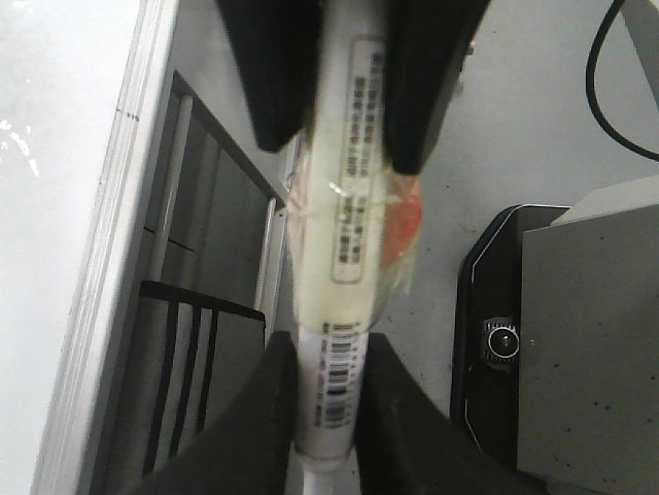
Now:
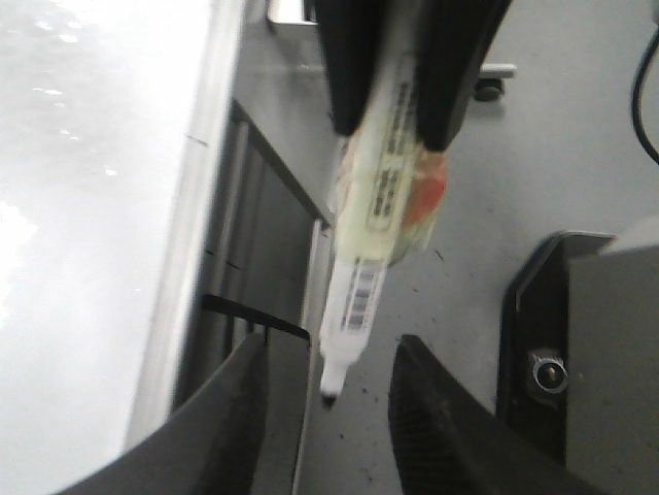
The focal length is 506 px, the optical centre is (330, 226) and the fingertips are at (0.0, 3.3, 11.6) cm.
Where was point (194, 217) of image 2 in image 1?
[122, 198]
